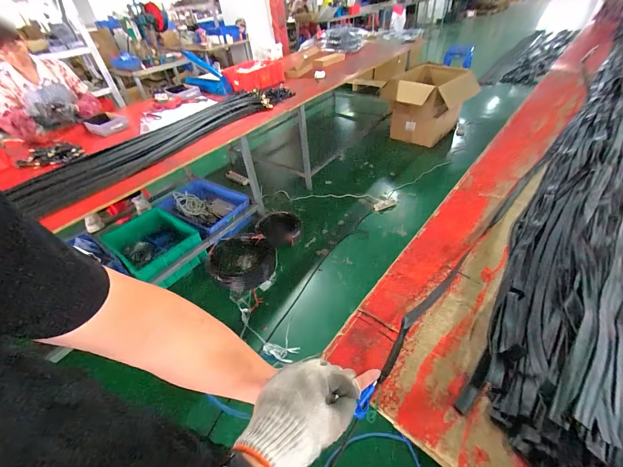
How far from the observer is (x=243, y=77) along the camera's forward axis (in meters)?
2.038

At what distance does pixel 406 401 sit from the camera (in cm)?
49.9

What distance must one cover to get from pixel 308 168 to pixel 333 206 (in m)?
0.477

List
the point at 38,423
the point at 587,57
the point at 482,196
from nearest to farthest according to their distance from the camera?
the point at 38,423, the point at 482,196, the point at 587,57

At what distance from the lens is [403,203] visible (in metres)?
2.084

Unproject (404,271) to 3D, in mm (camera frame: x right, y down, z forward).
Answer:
(233, 95, 695)

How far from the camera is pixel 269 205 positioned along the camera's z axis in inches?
91.16

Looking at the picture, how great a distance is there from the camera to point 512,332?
1.801 feet

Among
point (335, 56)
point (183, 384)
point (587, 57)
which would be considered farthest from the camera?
point (335, 56)

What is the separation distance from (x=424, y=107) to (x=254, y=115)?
1.549 m

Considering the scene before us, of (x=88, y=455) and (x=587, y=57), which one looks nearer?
(x=88, y=455)

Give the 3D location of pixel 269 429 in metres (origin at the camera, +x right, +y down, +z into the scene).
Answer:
(-0.040, 0.188, 0.264)

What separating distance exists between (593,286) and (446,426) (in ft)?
1.370

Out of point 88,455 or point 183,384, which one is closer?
point 183,384

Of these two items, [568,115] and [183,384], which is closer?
[183,384]

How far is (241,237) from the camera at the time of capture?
6.034ft

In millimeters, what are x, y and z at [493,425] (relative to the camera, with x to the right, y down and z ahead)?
(301, 317, 457)

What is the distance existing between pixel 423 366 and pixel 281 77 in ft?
6.919

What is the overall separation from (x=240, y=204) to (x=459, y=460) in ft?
6.016

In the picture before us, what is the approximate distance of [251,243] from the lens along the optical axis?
1.836 m

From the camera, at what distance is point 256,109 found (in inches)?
65.70

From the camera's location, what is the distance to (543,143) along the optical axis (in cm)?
106.9

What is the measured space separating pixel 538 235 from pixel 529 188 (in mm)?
246
